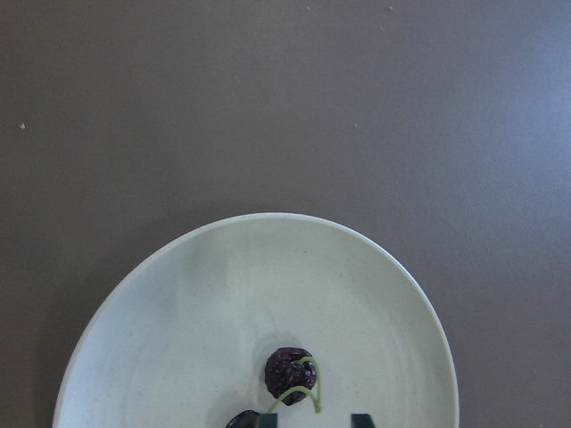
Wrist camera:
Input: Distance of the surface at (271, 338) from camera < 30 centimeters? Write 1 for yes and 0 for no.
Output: 1
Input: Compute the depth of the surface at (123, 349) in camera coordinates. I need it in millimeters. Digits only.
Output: 195
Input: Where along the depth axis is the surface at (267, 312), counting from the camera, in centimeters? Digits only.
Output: 22.9
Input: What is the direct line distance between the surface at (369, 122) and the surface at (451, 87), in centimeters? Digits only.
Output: 7.6
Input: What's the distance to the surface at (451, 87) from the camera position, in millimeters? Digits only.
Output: 301
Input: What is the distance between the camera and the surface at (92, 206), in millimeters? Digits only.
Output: 219
